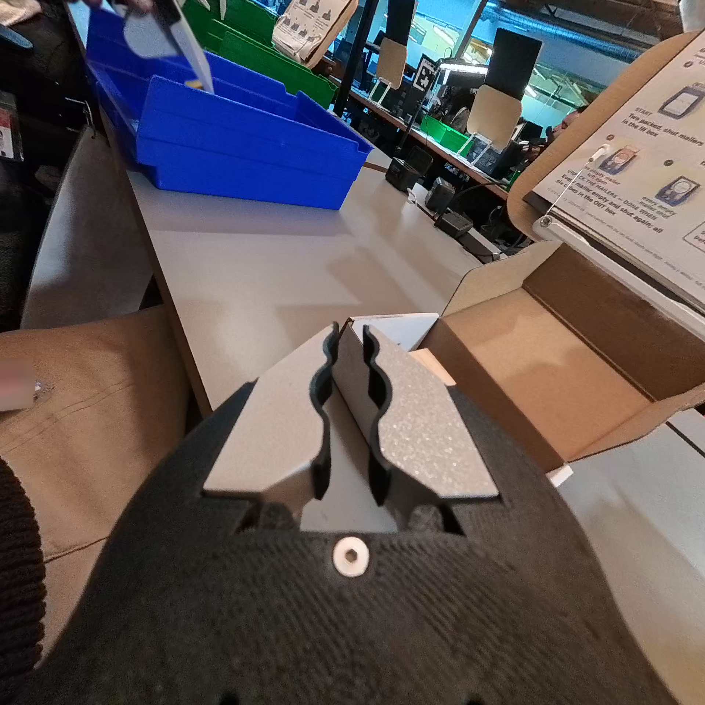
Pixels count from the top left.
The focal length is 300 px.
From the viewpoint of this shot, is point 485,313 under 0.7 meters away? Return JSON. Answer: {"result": true}
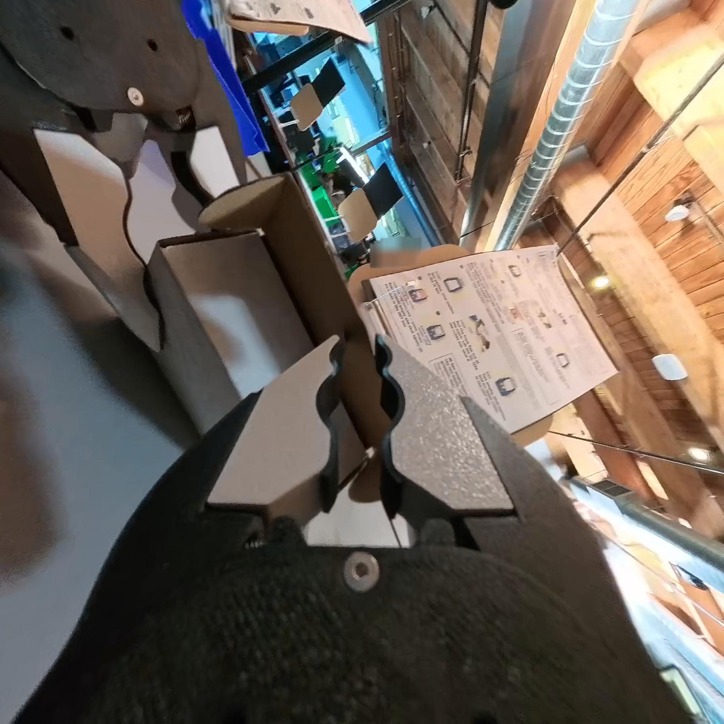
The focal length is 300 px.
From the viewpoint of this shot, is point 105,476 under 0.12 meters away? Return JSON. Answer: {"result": false}
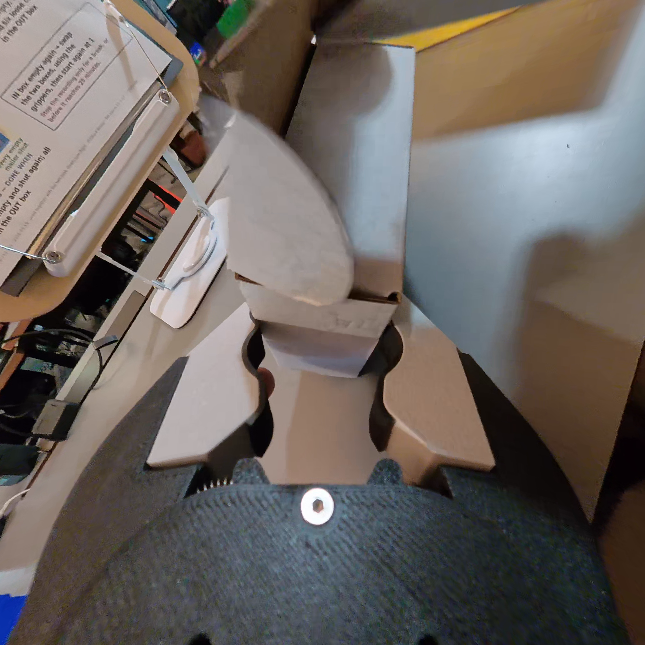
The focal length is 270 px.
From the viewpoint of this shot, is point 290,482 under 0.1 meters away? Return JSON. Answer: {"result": false}
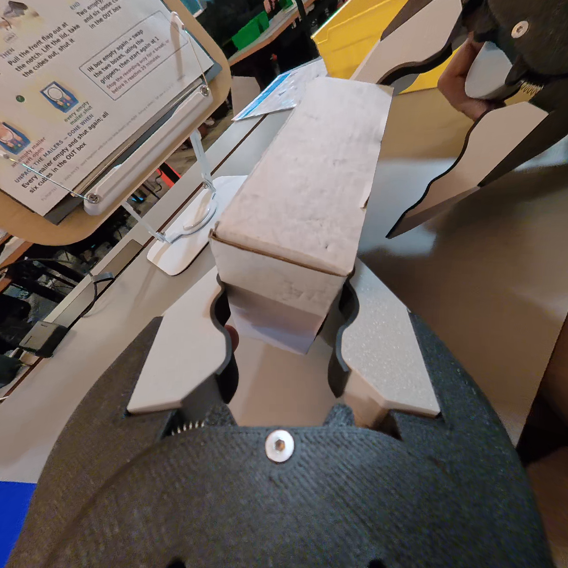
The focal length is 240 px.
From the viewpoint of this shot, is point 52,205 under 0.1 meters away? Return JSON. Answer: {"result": false}
